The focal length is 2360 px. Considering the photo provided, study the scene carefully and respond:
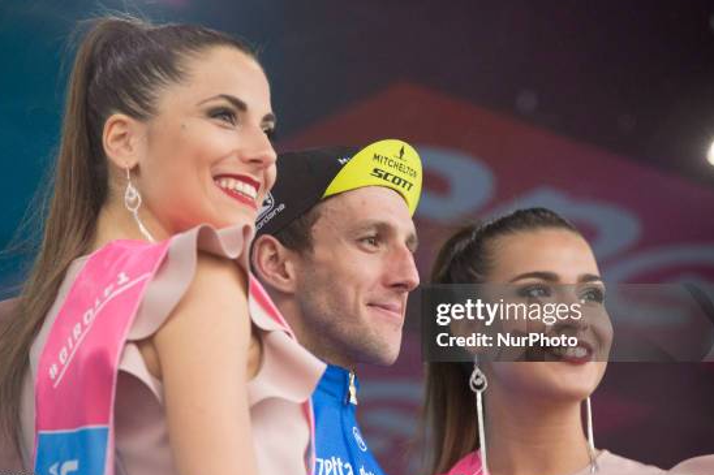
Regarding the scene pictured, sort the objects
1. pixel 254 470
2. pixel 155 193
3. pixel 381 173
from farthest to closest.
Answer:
pixel 381 173 → pixel 155 193 → pixel 254 470

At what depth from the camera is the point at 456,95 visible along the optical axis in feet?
17.4

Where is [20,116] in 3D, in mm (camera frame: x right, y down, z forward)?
(-618, -222, 4334)

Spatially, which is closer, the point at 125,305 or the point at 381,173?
the point at 125,305

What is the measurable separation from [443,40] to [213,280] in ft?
8.52

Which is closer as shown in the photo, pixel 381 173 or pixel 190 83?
pixel 190 83

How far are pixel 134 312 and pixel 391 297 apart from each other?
2.04 meters

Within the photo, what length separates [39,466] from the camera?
2.93 metres

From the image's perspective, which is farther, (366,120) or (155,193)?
(366,120)

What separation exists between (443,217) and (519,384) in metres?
0.41

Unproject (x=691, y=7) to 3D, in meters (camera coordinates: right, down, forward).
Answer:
(0.81, -0.56, 5.75)

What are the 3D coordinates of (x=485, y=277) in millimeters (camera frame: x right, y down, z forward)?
(284, 89, 5220)

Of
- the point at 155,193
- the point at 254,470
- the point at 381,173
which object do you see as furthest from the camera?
the point at 381,173

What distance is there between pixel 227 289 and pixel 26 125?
1.61 meters

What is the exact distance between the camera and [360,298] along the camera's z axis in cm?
472

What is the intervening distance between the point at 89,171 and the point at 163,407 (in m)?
0.82

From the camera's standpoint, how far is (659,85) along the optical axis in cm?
564

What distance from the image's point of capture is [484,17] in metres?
5.44

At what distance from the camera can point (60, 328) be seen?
3.02 meters

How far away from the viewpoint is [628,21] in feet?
18.5

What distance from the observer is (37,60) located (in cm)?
440

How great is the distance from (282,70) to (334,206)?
31 centimetres

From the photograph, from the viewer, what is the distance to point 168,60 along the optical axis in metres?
3.49
